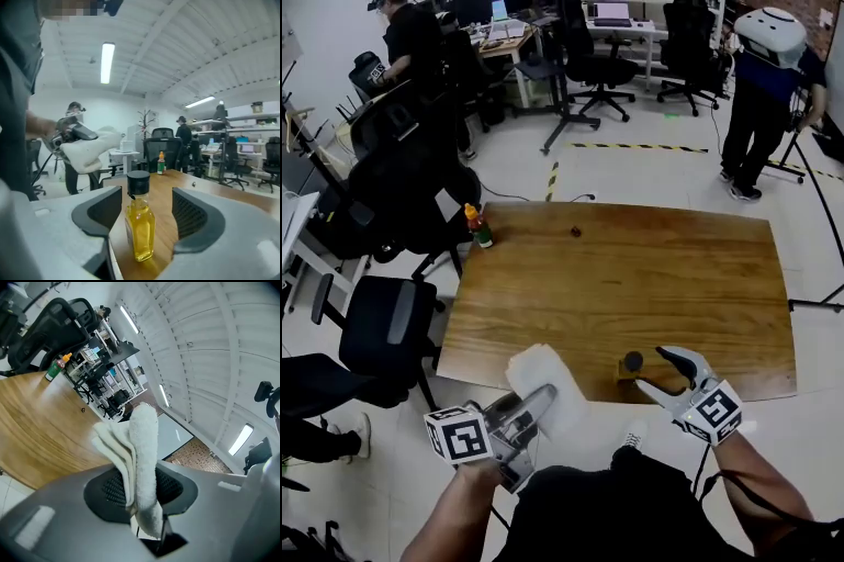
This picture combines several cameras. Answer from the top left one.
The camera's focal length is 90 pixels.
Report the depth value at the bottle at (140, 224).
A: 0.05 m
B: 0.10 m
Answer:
B
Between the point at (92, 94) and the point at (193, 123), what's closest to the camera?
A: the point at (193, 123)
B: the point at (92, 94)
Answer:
B
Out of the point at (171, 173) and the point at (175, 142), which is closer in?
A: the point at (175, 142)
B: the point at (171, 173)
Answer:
B
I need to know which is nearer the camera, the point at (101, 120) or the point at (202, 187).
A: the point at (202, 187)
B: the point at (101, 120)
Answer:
A
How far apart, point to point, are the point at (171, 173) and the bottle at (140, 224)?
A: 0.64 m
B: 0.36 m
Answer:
A
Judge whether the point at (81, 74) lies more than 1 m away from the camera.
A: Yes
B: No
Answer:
A
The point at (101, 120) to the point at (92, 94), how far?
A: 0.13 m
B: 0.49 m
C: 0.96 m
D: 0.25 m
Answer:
C
